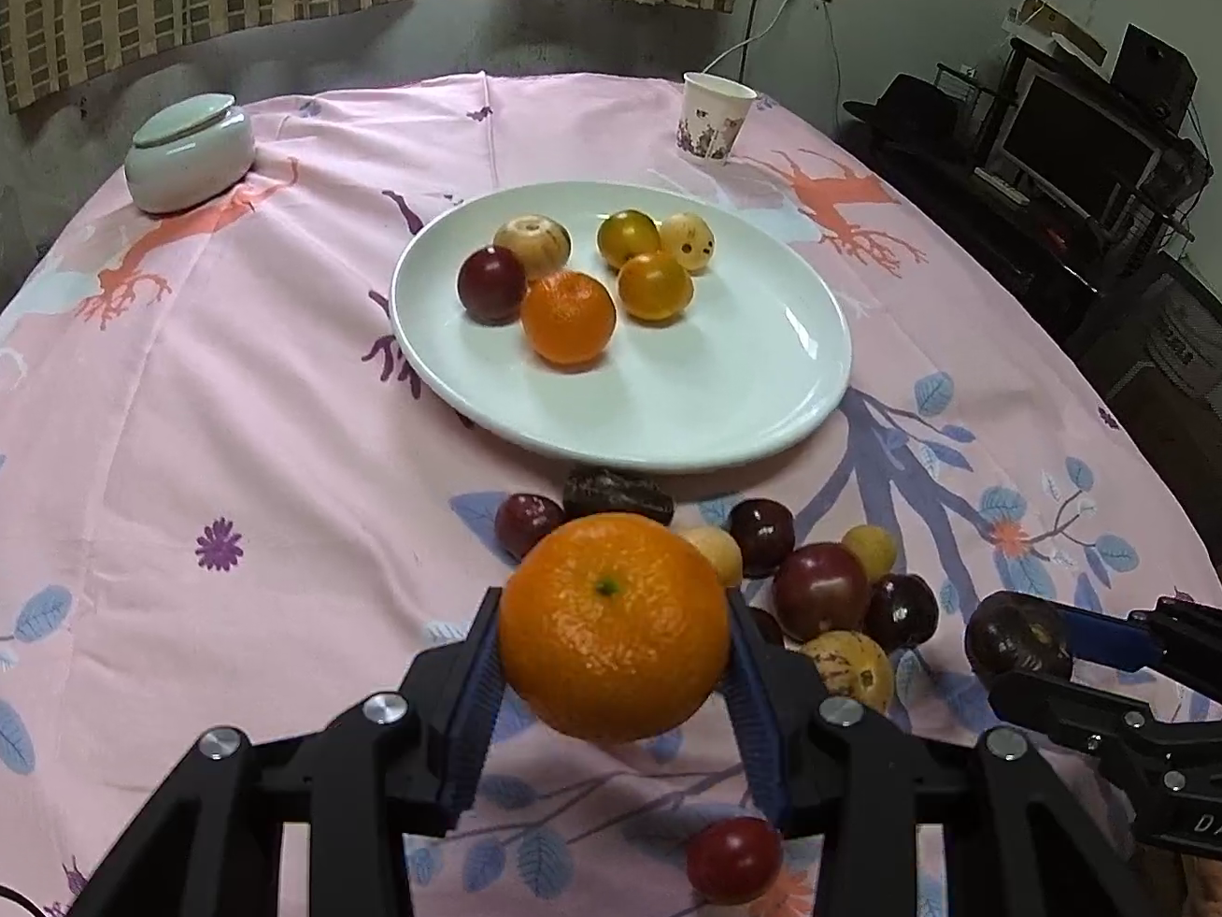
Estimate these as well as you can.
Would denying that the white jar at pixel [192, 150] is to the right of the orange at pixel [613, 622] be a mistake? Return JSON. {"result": "no"}
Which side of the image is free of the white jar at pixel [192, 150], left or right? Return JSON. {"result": "right"}
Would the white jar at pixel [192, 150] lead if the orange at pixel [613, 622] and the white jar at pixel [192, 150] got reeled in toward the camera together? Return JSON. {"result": "no"}
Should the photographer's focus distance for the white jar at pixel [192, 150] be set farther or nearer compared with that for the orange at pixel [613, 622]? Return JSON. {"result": "farther"}
